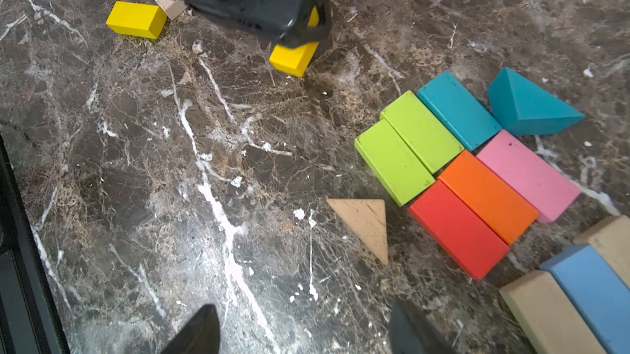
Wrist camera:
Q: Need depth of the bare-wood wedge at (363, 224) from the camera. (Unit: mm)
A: 183 millimetres
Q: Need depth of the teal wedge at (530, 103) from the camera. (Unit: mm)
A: 184 millimetres
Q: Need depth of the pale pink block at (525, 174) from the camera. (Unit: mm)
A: 187 millimetres
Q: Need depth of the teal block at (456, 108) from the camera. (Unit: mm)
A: 207 millimetres
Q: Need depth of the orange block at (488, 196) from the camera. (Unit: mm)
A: 187 millimetres
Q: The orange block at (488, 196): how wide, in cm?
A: 3.0 centimetres
